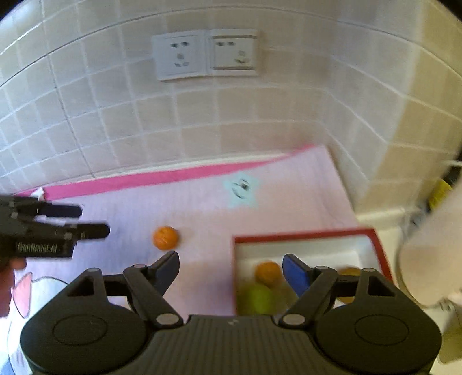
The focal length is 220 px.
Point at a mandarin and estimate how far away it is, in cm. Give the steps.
Position in the image: (165, 237)
Edges: (152, 238), (180, 238)
Span in the image = 180 − 152 = 28 px
Physical span ≈ 4.5 cm
Distance from the camera = focal length × physical span ÷ span in the image = 220 × 4.5 ÷ 28 = 35.4 cm
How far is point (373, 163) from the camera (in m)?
0.276
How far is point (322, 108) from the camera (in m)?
0.388
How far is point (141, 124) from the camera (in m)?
0.369
